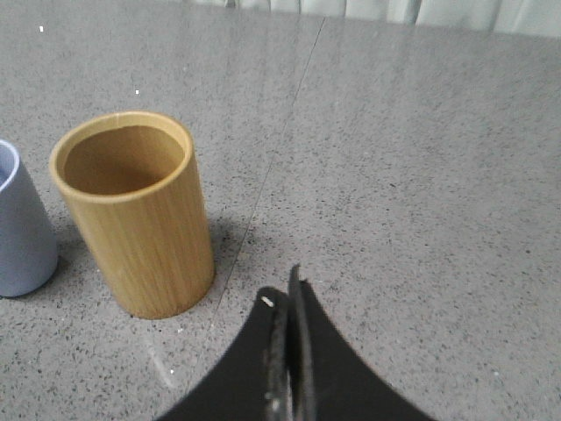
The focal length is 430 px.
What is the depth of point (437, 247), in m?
0.366
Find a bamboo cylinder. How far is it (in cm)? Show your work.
Location: (124, 168)
Edge pixels: (101, 115), (194, 303)
Apparent size = √((194 − 101)² + (303 − 115)²) = 210 px
Actual size ≈ 14.7 cm
Distance from the camera = focal length × actual size / apparent size = 430 × 14.7 / 210 = 30.1 cm
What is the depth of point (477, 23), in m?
0.643
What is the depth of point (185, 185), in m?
0.252
